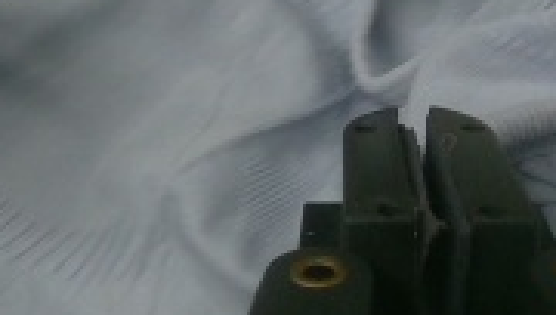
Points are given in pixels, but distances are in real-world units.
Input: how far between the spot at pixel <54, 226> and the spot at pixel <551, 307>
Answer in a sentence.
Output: Measured in 3D, the distance from the spot at pixel <54, 226> to the spot at pixel <551, 307> is 0.176 meters.
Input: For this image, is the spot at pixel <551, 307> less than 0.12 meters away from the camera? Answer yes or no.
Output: yes
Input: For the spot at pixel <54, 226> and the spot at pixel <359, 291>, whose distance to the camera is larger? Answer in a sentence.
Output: Comparing how far the spot at pixel <54, 226> and the spot at pixel <359, 291> are from the camera, the farther is the spot at pixel <54, 226>.
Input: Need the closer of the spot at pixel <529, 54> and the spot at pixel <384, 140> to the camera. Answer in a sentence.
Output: Of the spot at pixel <529, 54> and the spot at pixel <384, 140>, the shallower in depth is the spot at pixel <384, 140>.
